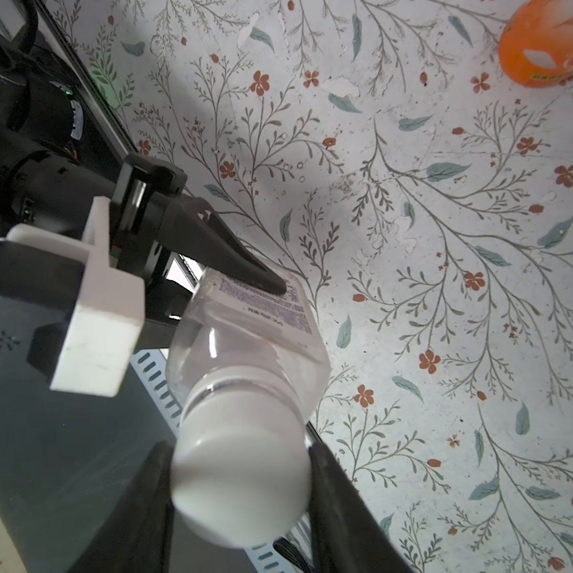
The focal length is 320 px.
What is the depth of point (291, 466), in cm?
8.0
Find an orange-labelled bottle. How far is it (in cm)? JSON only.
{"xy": [555, 32], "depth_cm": 19.8}
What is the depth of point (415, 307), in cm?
28.0
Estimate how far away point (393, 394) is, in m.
0.292
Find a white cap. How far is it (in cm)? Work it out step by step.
Location: (240, 460)
Endpoints: (171, 466), (309, 466)
Apparent size = 309 − 171 = 138 px
Actual size ≈ 3.5 cm
Depth = focal length × actual size / apparent size = 320 × 3.5 / 138 = 8.1 cm
